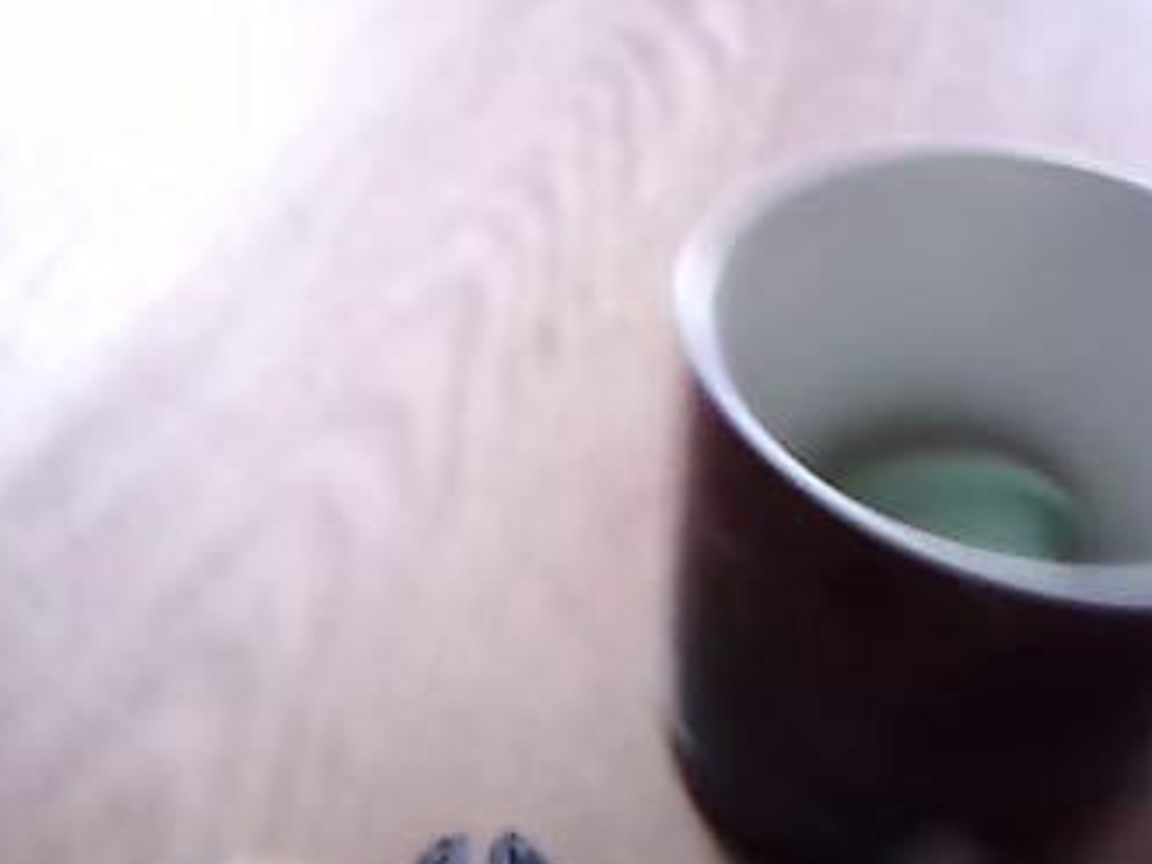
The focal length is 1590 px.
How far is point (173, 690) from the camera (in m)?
0.25
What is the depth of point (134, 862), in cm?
22.8
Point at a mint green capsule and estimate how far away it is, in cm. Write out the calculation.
Position in the image: (968, 501)
Edges: (849, 460), (1081, 527)
Span in pixels = √((1081 - 849)² + (527 - 460)²) = 241 px
Real span ≈ 3.4 cm
Depth = focal length × real span / span in pixels = 1590 × 3.4 / 241 = 22.4 cm
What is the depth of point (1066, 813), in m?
0.20
